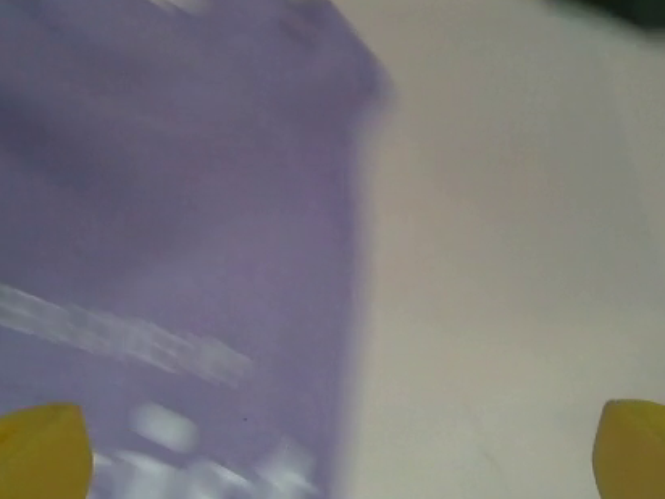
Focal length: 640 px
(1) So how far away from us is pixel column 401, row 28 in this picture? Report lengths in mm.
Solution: about 332 mm
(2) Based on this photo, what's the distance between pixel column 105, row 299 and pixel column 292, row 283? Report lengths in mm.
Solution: about 77 mm
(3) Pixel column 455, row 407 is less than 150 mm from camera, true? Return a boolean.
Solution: false
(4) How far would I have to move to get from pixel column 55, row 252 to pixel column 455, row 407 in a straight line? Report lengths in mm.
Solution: about 197 mm
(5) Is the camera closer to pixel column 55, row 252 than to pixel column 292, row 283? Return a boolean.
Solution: true
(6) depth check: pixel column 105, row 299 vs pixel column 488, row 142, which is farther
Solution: pixel column 488, row 142
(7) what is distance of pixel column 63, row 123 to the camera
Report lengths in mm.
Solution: about 216 mm
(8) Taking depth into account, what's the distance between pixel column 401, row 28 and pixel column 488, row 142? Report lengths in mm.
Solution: about 83 mm
